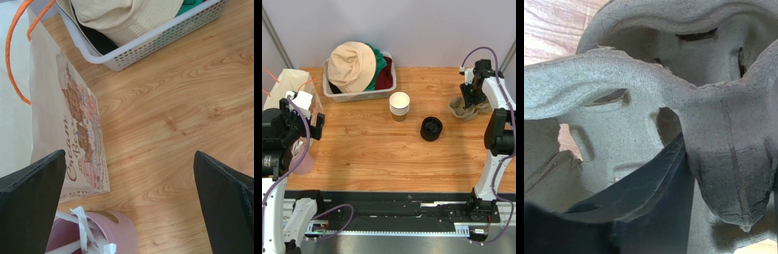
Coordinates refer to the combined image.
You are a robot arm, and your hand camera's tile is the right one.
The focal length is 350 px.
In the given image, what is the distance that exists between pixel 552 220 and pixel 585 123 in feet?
0.367

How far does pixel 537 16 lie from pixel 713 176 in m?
0.145

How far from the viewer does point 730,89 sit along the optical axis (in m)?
0.106

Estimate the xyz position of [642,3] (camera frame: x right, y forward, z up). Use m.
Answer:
(-0.003, 0.135, 0.047)

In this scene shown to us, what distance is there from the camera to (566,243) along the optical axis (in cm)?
4.9

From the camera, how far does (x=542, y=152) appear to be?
16.5 centimetres

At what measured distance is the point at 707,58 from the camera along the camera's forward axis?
0.182m

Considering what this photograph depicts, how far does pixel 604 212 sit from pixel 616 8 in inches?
3.48

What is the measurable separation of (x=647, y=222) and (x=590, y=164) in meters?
0.105

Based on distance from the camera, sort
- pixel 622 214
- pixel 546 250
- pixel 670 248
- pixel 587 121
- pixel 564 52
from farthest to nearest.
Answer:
1. pixel 564 52
2. pixel 587 121
3. pixel 670 248
4. pixel 622 214
5. pixel 546 250

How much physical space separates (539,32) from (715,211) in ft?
0.484

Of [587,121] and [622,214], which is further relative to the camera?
[587,121]

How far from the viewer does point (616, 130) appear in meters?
0.158

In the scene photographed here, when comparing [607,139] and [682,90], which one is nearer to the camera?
[682,90]

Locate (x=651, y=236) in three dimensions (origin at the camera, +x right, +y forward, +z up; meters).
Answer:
(0.000, 0.077, -0.023)

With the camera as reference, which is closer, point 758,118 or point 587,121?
point 758,118

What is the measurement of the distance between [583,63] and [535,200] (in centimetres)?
7.2

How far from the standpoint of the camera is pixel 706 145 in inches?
4.54

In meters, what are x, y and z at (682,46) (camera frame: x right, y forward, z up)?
(0.017, 0.182, 0.042)

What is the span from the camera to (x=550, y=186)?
0.557ft

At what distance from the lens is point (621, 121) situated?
0.507 ft

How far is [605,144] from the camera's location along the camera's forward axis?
164 millimetres

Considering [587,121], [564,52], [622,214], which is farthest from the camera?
[564,52]
